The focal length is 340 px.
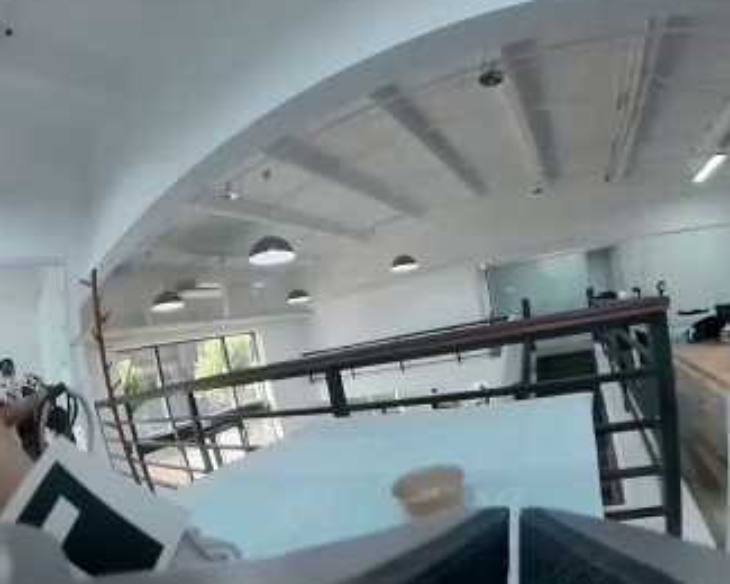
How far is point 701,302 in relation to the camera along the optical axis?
3.559 m

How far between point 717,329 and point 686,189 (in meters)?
4.828

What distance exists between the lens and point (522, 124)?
12.934 feet

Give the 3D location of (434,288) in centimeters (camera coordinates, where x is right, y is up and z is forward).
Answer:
(120.2, 7.3, 605.8)

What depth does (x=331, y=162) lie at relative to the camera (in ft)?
17.088

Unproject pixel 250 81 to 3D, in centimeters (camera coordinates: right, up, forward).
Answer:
(-67.4, 110.0, 184.0)

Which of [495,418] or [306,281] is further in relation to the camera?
[306,281]

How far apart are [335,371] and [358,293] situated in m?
5.407

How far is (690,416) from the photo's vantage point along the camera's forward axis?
1614 millimetres

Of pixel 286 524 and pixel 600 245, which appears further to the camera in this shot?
pixel 600 245

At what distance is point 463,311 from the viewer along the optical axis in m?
5.730

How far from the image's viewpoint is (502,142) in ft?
15.898

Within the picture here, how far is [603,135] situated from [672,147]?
51.37 inches

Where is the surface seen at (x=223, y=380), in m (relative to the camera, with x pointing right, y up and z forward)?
(-0.813, -0.467, 1.992)

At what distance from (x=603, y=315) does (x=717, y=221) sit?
18.095 feet

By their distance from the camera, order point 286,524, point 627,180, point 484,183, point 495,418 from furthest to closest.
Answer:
1. point 484,183
2. point 627,180
3. point 495,418
4. point 286,524

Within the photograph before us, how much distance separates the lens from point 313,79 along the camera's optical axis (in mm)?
1544

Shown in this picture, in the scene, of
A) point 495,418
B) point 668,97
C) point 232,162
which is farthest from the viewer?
point 668,97

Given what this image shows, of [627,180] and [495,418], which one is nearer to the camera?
[495,418]

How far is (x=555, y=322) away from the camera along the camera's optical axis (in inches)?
37.30

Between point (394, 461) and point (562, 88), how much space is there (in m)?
4.338

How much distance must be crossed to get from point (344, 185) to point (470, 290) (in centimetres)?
264.7

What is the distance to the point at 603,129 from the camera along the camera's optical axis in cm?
393.6
